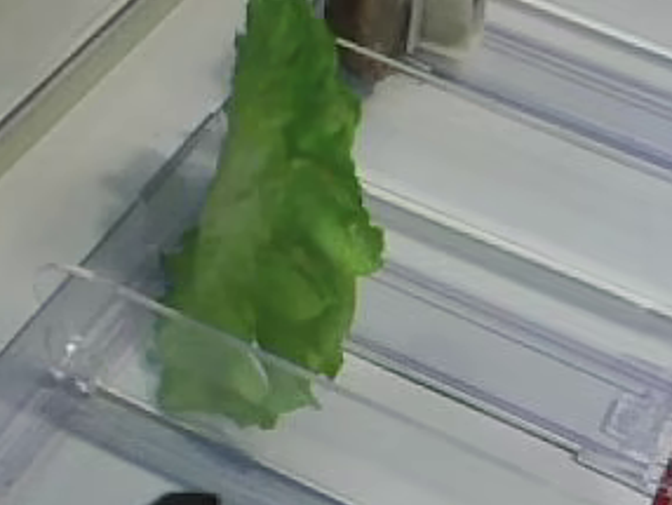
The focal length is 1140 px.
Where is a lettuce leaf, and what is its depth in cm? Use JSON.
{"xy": [278, 252], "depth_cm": 27.8}
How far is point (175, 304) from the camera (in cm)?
31.5
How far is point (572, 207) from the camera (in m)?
0.382
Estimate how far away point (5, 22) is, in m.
0.394
